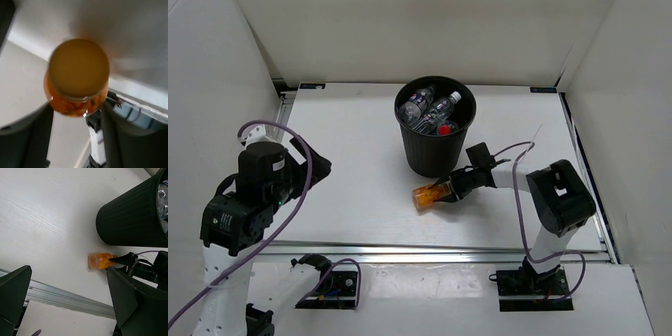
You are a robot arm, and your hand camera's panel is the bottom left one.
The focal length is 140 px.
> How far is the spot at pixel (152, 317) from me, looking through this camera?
0.067 m.
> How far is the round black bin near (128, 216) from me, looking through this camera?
0.414 m.
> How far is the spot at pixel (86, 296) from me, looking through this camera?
0.546 m.
